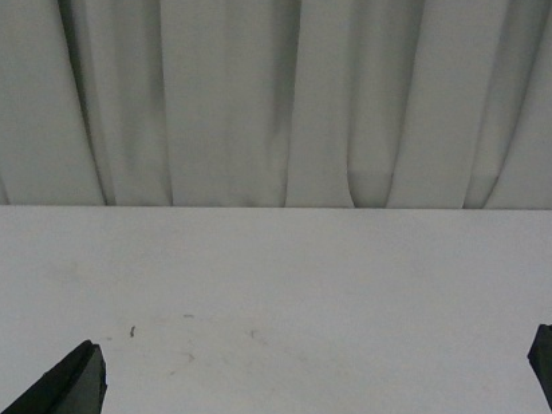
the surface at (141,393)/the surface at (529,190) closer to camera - The surface at (141,393)
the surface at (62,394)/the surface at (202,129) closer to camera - The surface at (62,394)
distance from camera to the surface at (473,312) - 20 inches
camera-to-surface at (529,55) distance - 21 inches
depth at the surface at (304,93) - 22 inches
